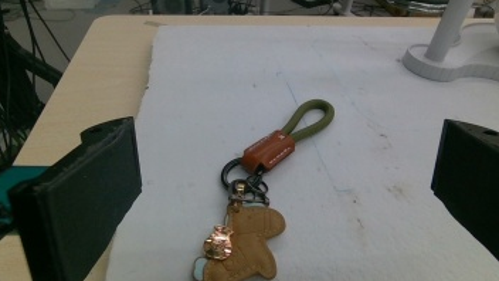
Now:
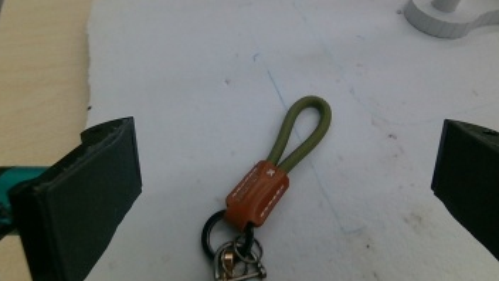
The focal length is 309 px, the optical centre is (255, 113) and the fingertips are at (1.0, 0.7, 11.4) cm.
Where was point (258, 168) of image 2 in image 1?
[272, 134]
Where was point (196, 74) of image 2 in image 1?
[231, 78]
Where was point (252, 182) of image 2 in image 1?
[266, 141]
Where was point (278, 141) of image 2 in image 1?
[289, 123]
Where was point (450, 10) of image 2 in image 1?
[438, 60]
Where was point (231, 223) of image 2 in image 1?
[245, 166]
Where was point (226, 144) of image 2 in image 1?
[248, 122]
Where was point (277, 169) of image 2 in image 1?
[286, 136]
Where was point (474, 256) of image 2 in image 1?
[445, 221]
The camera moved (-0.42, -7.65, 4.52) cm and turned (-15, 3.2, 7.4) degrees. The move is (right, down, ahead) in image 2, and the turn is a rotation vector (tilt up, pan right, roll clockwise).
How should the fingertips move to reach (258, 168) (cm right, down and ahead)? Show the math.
In image 1: (272, 134)
Lens distortion: small
Without the rotation = (272, 134) rotated by (15, -3.2, -7.4) degrees = (252, 51)
Shift in y = 51 - 168 = -117 px
Pixels from centre = 51 - 113 = -62 px
Depth = (focal length * move down - pixels from centre * move ahead) / shift = (309 * (-7.65) - (-62) * 4.52) / (-117) = (-2363.85 - (-280.24)) / (-117) = -2083.61 / (-117) = 17.8 cm
Right of the camera = (x - centre x) * depth / focal length = (258 - 255) * 17.8 / 309 = 0.2 cm
Down from the camera = (y - centre y) * depth / focal length = (168 - 113) * 17.8 / 309 = 3.2 cm
Offset = (right, down, depth) - fingertips = (0.2, 3.2, 17.8) - (1.0, 0.7, 11.4) = (-0.8, 2.5, 6.4) cm
Is that point where the fingertips would close? no
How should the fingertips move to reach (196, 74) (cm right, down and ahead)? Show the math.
In image 1: (231, 78)
Lens distortion: small
Without the rotation = (231, 78) rotated by (15, -3.2, -7.4) degrees = (201, -4)
Shift in y = -4 - 74 = -78 px
Pixels from centre = -4 - 113 = -117 px
Depth = (focal length * move down - pixels from centre * move ahead) / shift = (309 * (-7.65) - (-117) * 4.52) / (-78) = (-2363.85 - (-528.84)) / (-78) = -1835.01 / (-78) = 23.5 cm
Right of the camera = (x - centre x) * depth / focal length = (196 - 255) * 23.5 / 309 = -4.5 cm
Down from the camera = (y - centre y) * depth / focal length = (74 - 113) * 23.5 / 309 = -3.0 cm
Offset = (right, down, depth) - fingertips = (-4.5, -3.0, 23.5) - (1.0, 0.7, 11.4) = (-5.5, -3.7, 12.1) cm
Is that point where the fingertips would close? no
